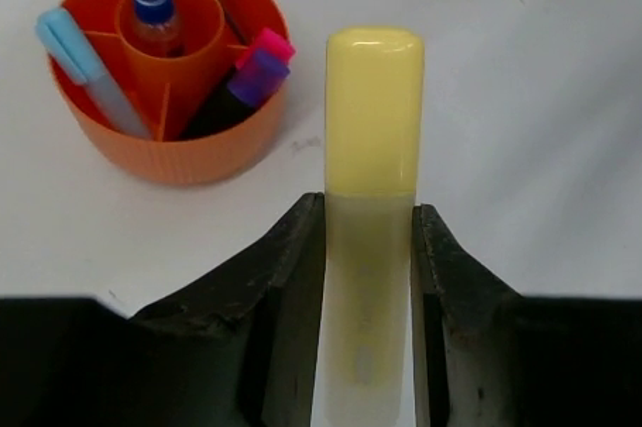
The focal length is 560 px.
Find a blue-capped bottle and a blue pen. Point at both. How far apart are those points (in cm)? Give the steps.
Blue-capped bottle: pixel (157, 27), depth ~ 33.4 cm
Blue pen: pixel (62, 40), depth ~ 32.4 cm
Difference in the image plane ~ 5.3 cm
Depth difference = 33.4 - 32.4 = 1.0 cm
Distance = sqrt(difference in the image plane**2 + depth difference**2) = sqrt(5.3**2 + 1.0**2) = 5.4 cm
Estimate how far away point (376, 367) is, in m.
0.156
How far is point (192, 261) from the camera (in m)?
0.393
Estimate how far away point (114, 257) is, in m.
0.382
